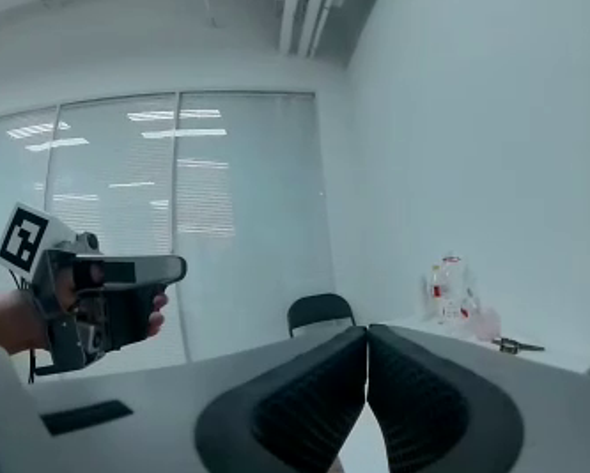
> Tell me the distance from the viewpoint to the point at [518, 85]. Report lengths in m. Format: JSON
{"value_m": 0.49}
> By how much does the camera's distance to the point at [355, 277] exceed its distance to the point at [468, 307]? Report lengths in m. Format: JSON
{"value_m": 1.19}
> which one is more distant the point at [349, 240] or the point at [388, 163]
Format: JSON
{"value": "point at [349, 240]"}
